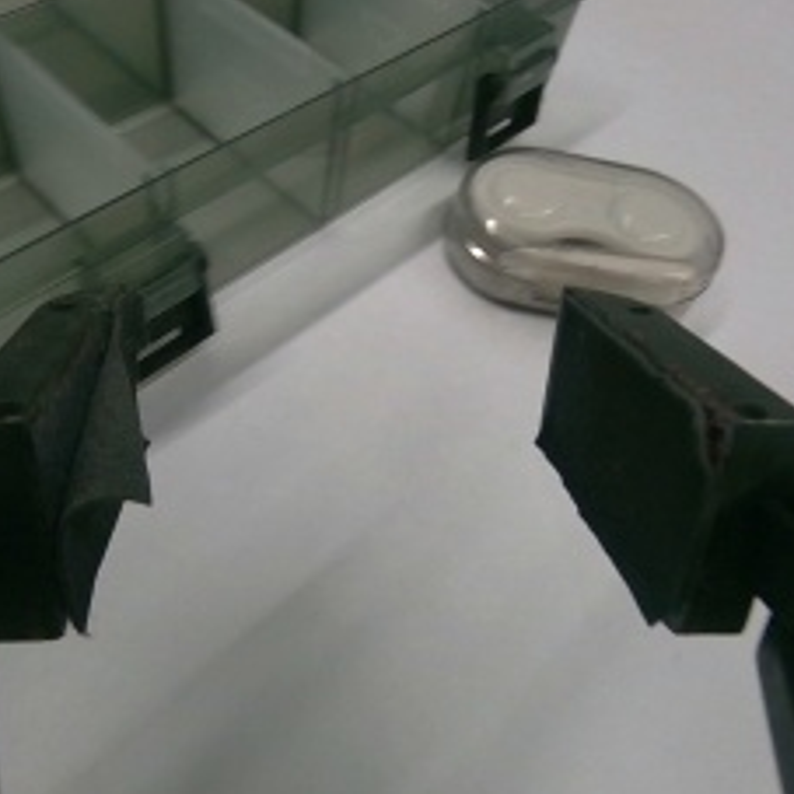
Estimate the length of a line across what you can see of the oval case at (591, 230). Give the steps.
Physical span: about 6.5 cm
Opposite edges: (445, 230), (722, 230)
Span in pixels = 722 - 445 = 277 px
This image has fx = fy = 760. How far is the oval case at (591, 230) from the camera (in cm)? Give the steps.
Distance from the camera = focal length * physical span / span in pixels = 760 * 6.5 / 277 = 17.8 cm
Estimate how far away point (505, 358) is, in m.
0.174
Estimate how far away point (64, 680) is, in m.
0.128
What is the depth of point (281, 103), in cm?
17.6
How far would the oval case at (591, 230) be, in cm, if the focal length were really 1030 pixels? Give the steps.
Distance from the camera = focal length * physical span / span in pixels = 1030 * 6.5 / 277 = 24.2 cm
